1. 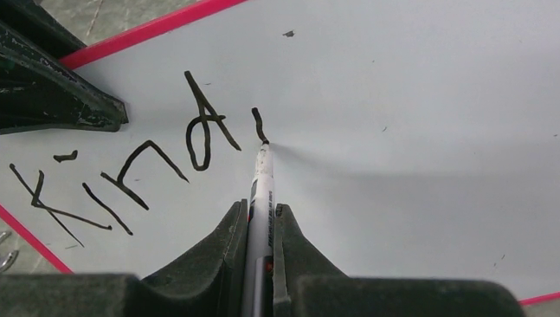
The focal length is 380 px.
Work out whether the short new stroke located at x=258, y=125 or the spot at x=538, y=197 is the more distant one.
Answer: The spot at x=538, y=197.
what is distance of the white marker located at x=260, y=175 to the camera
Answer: Approximately 16.4 cm.
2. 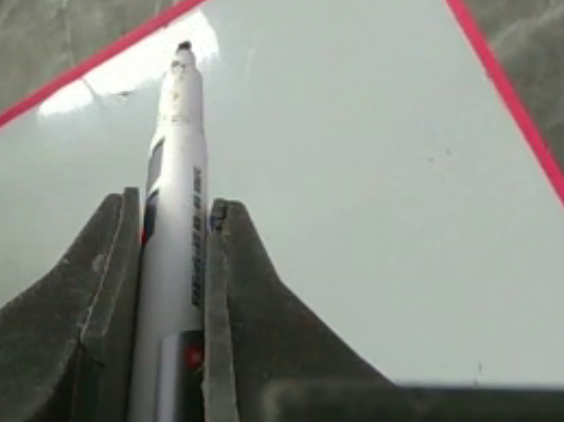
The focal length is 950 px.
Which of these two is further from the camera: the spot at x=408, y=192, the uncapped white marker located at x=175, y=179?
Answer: The spot at x=408, y=192.
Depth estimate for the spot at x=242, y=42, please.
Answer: Approximately 44.9 cm.
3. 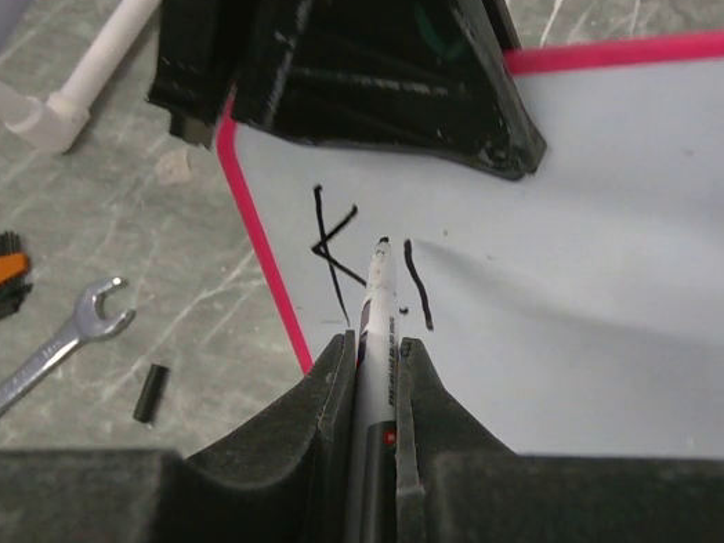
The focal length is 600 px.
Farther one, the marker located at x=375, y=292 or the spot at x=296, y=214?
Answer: The spot at x=296, y=214.
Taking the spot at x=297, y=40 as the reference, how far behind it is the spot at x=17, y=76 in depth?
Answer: Approximately 46.7 cm.
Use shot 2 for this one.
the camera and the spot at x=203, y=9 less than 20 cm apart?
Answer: No.
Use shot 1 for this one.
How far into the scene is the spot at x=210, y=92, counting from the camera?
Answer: Approximately 17.6 cm.
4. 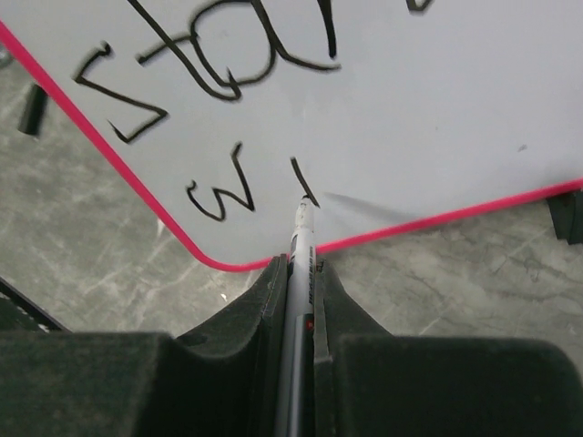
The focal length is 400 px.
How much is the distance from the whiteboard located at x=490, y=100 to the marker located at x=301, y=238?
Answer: Approximately 9.9 cm.
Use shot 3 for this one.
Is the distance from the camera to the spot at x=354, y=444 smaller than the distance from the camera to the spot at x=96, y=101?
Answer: Yes.
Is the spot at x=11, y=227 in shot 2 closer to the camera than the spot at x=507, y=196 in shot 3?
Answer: No.
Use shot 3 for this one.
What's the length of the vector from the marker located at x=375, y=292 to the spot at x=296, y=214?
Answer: Approximately 6.3 cm.
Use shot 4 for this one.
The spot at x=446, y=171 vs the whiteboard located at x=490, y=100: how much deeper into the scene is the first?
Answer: Approximately 2.7 cm.
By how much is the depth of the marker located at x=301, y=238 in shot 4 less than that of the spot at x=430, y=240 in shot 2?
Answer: 29.3 cm.
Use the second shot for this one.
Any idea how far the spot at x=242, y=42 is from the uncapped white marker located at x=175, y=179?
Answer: Approximately 31.4 cm.
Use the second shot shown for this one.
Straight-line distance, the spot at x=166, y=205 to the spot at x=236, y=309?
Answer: Approximately 4.3 cm.
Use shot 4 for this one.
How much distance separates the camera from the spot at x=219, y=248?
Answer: Approximately 23.8 cm.
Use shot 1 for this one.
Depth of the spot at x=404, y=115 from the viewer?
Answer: Approximately 18.6 cm.
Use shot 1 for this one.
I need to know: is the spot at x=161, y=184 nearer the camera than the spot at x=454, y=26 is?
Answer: No.
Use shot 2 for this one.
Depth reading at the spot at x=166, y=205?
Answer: Approximately 13.8 cm.
